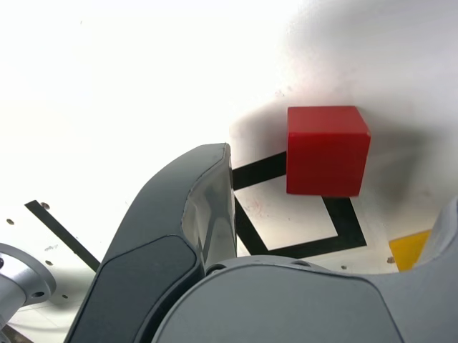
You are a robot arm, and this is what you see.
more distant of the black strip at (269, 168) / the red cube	The black strip.
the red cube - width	4.0 centimetres.
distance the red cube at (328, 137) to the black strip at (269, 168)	6.7 centimetres.
